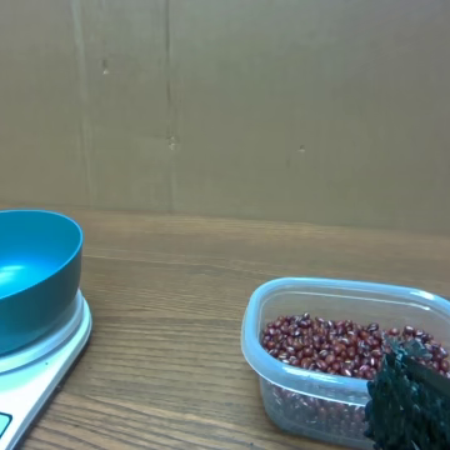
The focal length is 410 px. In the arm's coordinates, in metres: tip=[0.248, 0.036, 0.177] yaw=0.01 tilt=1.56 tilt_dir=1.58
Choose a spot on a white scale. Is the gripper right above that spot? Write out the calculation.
White scale: pixel (25, 374)
Where the gripper would land: below the picture
Offset right in the picture ~ -0.128 m
Offset up in the picture ~ 0.167 m
Picture right, in the arm's axes = (cos(yaw), sin(yaw)) = (cos(0.01), sin(0.01)) = (1.000, 0.010)
Picture up, in the arm's axes = (-sin(yaw), cos(yaw)) = (-0.010, 1.000)
Move = offset right * picture right + offset up * picture up = -0.128 * (1.000, 0.010) + 0.167 * (-0.010, 1.000) = (-0.130, 0.166) m
New position = tip + move = (0.248, 0.036) + (-0.130, 0.166) = (0.118, 0.202) m
Distance to move = sqrt((-0.130)**2 + 0.166**2) = 0.211 m
Lined up (within 0.02 m)? 0.211 >= 0.02, so no
